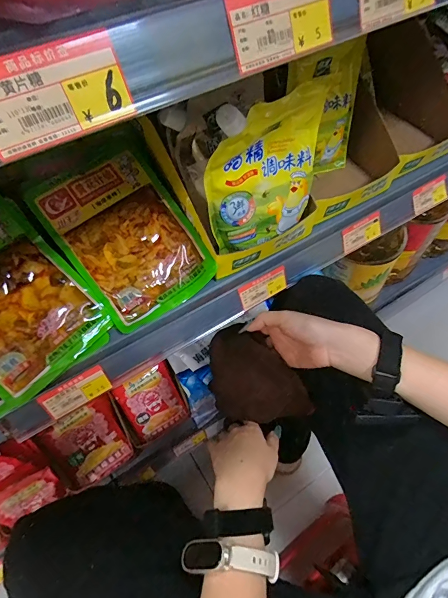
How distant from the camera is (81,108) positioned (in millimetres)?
176

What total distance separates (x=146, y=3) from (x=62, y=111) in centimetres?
7.0

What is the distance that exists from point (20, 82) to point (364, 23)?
0.680ft

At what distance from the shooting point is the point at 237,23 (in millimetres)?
195

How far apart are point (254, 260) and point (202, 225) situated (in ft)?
0.249

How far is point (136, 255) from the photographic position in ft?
1.359

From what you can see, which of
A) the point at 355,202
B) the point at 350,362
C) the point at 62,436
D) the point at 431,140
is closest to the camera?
the point at 350,362

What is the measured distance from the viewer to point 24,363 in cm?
36.3

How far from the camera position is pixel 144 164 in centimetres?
43.6

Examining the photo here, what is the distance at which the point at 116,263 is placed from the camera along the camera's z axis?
0.410 metres

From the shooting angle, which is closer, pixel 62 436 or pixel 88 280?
pixel 88 280

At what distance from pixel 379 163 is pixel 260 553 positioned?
0.475m

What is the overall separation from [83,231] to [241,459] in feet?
0.980

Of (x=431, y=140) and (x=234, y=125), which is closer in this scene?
(x=234, y=125)

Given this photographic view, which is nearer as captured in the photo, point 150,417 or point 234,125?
point 234,125

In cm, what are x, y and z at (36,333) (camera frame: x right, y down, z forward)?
(-19.2, 3.5, 37.1)

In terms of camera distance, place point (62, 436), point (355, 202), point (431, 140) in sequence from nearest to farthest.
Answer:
1. point (355, 202)
2. point (431, 140)
3. point (62, 436)

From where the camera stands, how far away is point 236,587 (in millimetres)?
291

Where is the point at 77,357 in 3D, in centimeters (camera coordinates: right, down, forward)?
(-15.6, 6.3, 38.6)

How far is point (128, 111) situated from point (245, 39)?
7.8 cm

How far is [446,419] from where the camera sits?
0.371 meters

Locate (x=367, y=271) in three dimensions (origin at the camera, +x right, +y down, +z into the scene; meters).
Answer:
(0.253, -0.049, 0.639)

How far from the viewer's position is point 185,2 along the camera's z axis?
186 mm
